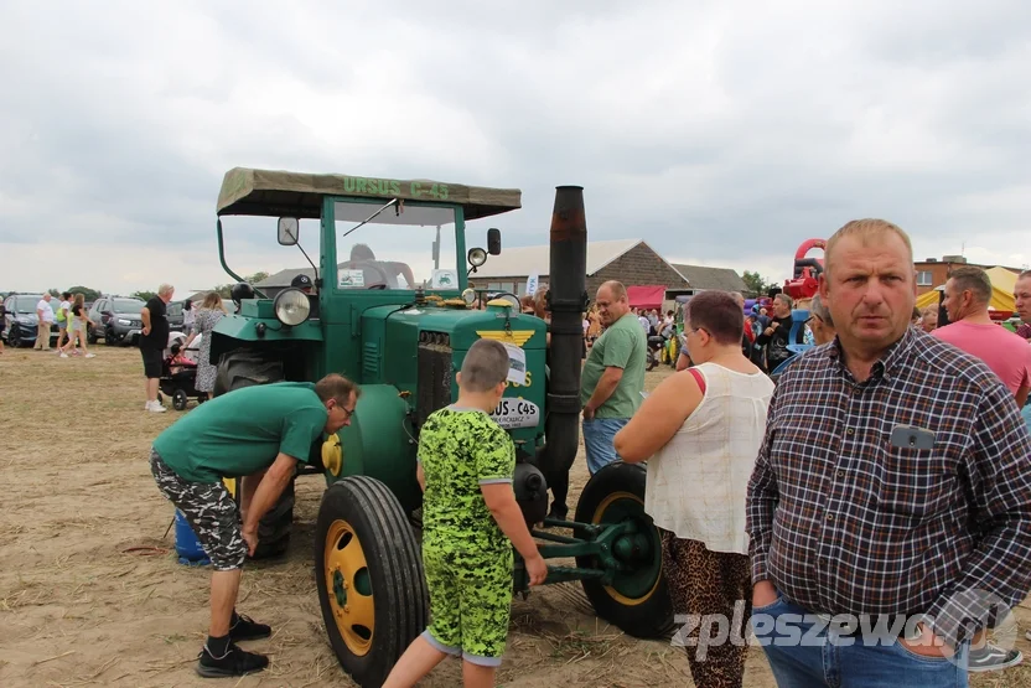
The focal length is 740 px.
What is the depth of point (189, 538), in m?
4.613
